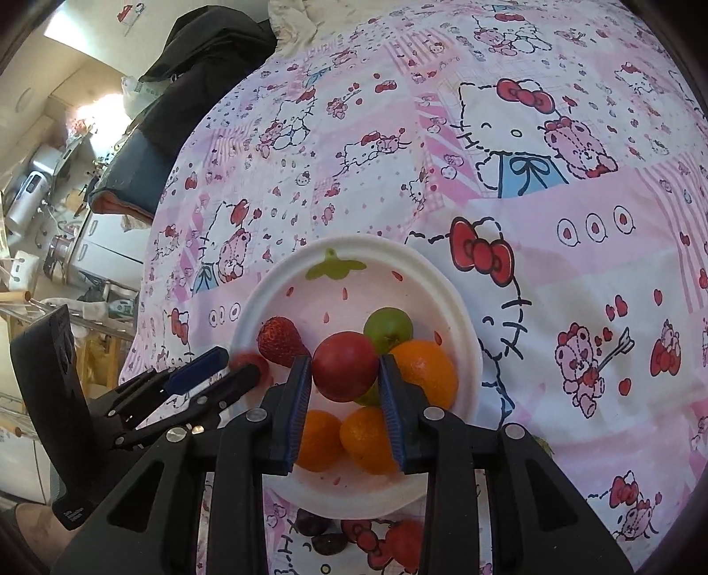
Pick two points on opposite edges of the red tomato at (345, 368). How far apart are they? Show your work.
Physical span ≈ 3.2 cm
Edge pixels: (345, 331), (345, 402)
Span in pixels = 402 - 331 = 71 px
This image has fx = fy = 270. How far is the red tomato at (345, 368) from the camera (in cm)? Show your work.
Depth = focal length * physical span / span in pixels = 270 * 3.2 / 71 = 12.2 cm
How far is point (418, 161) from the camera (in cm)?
18.6
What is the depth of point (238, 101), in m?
0.409
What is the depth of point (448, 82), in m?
0.190
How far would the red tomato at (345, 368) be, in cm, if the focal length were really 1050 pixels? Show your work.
Depth = focal length * physical span / span in pixels = 1050 * 3.2 / 71 = 47.3 cm
